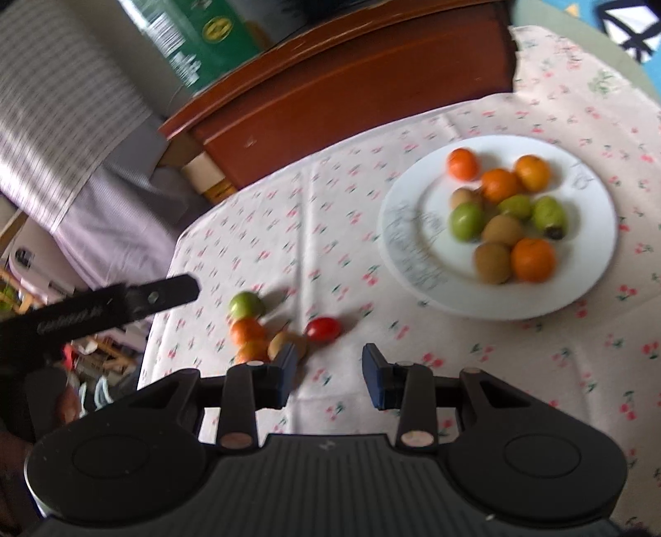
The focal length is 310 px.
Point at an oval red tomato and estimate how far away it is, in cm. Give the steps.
Position in the image: (322, 329)
Edge pixels: (305, 330), (341, 330)
Size in pixels = 341 - 305 = 36 px
Physical size ~ 2.8 cm
Depth = focal length * physical size / size in pixels = 310 * 2.8 / 36 = 24.1 cm
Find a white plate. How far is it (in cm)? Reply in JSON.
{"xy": [421, 252], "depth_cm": 23.1}
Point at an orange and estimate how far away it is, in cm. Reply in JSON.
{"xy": [533, 256], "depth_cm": 16.1}
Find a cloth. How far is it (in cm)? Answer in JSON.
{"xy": [297, 237], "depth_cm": 32.8}
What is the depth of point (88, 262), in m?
0.545
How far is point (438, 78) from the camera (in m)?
0.306
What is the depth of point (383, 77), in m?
0.311
